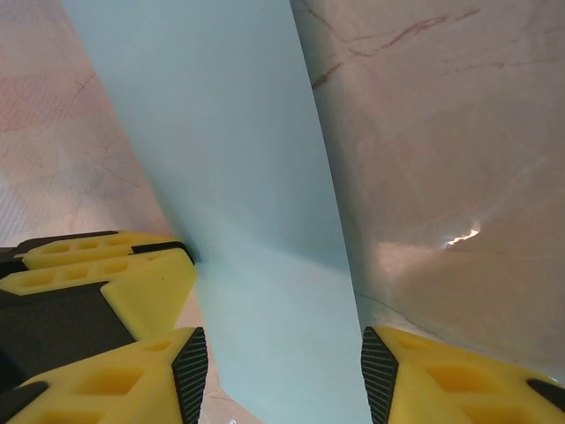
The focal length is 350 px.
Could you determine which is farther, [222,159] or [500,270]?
[222,159]

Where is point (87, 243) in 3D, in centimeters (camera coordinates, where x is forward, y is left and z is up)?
(15.1, 8.3, -1.3)

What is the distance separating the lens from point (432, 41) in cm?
6.5

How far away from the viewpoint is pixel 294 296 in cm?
12.3

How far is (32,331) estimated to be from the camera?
0.104 m

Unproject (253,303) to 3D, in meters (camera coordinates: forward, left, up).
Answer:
(0.141, 0.010, -0.037)

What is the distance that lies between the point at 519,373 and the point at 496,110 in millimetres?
49

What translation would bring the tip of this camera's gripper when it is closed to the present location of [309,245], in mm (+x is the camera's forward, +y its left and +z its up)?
(15, -8, 25)

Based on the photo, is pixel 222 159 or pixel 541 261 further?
pixel 222 159

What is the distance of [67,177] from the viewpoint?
217 millimetres

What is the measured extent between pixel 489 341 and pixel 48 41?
0.207 meters

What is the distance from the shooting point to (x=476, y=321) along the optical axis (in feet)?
0.275

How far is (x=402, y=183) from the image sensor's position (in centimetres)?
8.1

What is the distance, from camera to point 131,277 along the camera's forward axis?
0.119m

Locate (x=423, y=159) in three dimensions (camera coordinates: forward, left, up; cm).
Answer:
(7.6, -3.2, 1.2)

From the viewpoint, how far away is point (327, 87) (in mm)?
83

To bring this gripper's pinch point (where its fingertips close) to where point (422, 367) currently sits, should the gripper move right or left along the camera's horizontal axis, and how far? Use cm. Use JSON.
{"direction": "right", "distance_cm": 2.7}

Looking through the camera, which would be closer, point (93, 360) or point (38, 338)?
point (93, 360)

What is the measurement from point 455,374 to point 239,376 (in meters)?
0.134

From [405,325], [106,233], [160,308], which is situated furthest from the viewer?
[106,233]

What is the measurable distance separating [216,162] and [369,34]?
0.214 ft

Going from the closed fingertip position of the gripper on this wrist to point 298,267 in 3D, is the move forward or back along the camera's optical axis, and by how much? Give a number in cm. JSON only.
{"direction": "forward", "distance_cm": 2.2}

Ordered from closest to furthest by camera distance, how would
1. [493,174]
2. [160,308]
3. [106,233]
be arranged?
[493,174], [160,308], [106,233]

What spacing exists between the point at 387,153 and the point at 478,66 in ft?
0.081

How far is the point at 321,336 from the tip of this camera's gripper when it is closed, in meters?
0.034

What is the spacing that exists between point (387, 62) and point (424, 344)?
0.201 feet

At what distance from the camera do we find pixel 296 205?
0.105 metres
